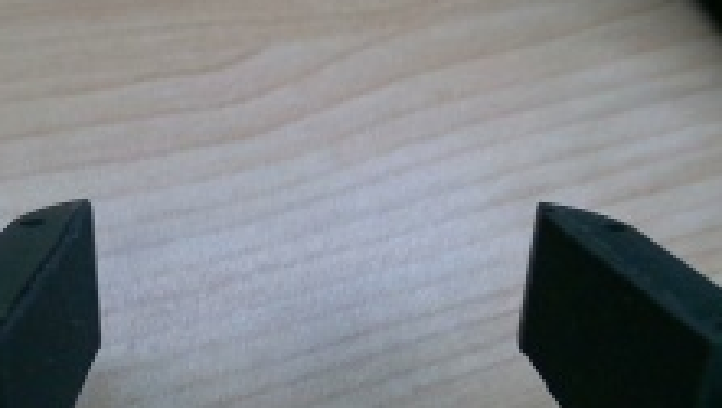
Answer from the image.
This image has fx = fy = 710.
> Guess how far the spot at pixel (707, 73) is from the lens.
About 18.7cm
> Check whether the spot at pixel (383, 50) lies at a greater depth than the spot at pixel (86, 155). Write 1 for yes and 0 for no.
1
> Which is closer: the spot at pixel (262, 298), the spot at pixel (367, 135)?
The spot at pixel (262, 298)
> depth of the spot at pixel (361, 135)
About 15.2cm
